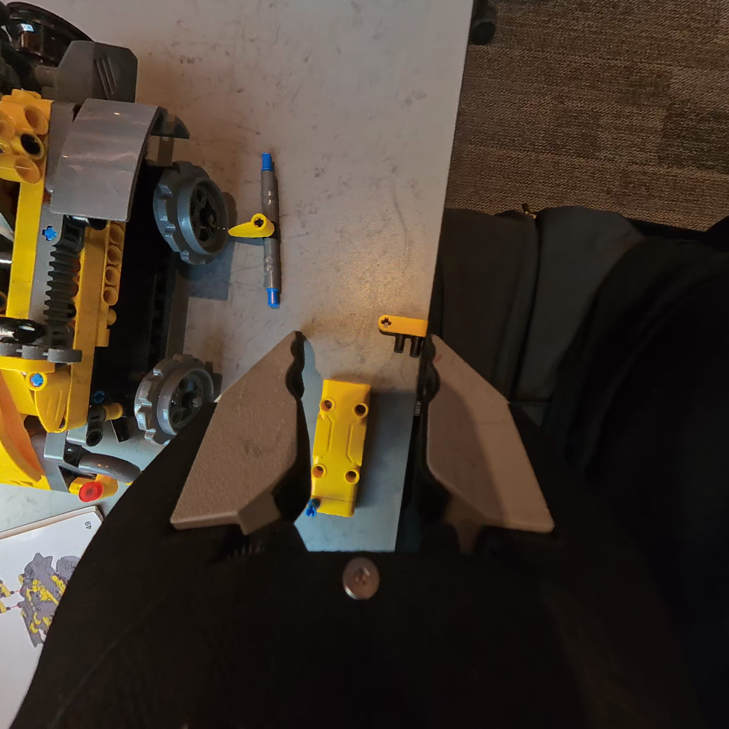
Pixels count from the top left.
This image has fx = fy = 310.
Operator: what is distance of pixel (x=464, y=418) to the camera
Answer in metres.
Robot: 0.086 metres
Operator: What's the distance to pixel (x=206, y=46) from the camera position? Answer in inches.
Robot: 6.0 inches
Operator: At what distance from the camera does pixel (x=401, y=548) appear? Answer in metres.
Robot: 0.167 metres
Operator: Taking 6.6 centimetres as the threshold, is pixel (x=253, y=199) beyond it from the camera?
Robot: Yes
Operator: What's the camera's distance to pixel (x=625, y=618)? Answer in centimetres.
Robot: 4.9 centimetres
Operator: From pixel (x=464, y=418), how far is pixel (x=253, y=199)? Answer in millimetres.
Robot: 145 millimetres
